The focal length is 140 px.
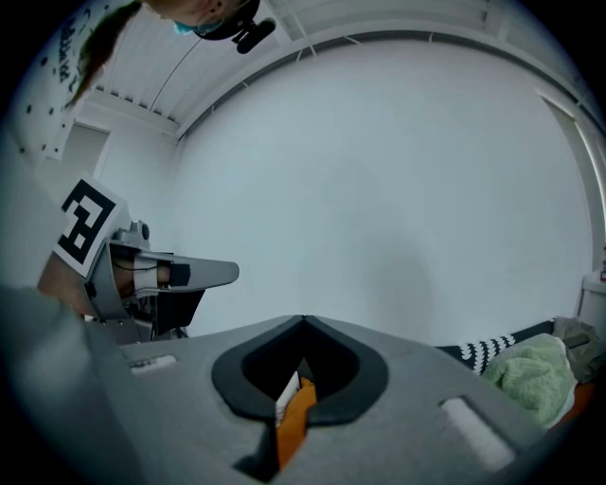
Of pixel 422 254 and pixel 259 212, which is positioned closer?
pixel 422 254

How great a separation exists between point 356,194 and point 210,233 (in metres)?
0.928

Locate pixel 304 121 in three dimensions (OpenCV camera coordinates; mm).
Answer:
(-1, -669, 641)

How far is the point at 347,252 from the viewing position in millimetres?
533

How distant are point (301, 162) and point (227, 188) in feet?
1.742

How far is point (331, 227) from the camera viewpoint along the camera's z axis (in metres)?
0.562

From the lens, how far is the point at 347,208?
0.541 metres

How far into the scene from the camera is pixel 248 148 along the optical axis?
31.17 inches

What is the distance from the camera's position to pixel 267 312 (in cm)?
66.2

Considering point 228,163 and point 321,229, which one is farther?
point 228,163

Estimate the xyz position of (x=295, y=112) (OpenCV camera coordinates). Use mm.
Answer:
(-51, -781, 669)

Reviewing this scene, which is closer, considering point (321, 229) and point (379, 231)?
point (379, 231)

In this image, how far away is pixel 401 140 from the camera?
1.476ft

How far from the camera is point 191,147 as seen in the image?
121.0cm

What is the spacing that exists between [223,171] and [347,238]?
0.947 meters

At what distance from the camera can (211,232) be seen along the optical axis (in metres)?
0.876

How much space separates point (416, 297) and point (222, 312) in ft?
3.380

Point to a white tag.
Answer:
(287, 395)
